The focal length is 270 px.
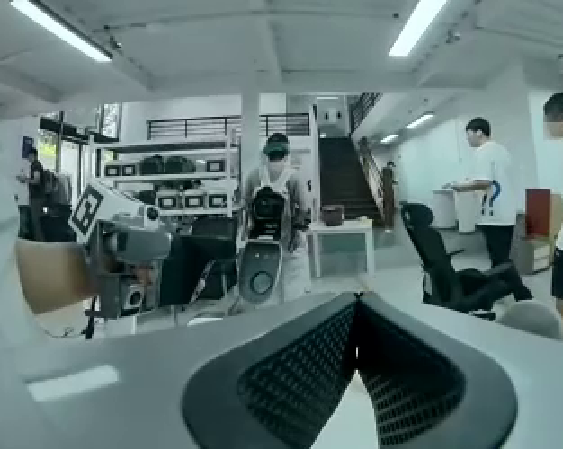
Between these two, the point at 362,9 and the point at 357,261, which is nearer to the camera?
the point at 362,9

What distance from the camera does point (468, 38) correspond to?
6.173 ft

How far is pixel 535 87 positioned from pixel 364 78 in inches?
98.91

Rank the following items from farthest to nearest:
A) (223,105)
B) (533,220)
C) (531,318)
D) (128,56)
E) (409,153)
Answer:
(223,105), (409,153), (128,56), (533,220), (531,318)

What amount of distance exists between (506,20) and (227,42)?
10.401 ft

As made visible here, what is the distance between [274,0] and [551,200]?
3.876 meters

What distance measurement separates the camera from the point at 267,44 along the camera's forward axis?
8.212 ft

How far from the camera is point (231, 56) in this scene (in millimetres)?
3125

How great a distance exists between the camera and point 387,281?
331.1 centimetres

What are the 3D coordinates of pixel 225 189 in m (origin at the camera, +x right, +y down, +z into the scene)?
(-0.678, -0.408, 3.372)

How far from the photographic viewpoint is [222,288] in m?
2.344

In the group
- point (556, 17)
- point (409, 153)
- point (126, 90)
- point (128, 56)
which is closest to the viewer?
point (556, 17)

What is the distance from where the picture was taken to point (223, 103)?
21.511ft

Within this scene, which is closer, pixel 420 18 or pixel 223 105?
pixel 420 18

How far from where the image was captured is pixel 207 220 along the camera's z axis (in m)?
2.873

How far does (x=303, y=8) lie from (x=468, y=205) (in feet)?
12.754

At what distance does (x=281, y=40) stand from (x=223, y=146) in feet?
4.900

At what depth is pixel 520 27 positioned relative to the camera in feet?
5.568

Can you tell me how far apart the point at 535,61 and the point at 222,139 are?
14.656ft

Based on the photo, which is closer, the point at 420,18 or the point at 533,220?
the point at 420,18

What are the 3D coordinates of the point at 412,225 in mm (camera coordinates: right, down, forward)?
(829, 31, 1624)

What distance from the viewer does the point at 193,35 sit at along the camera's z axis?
2.588 metres

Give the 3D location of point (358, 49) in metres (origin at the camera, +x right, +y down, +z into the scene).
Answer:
(0.859, -2.131, 2.779)
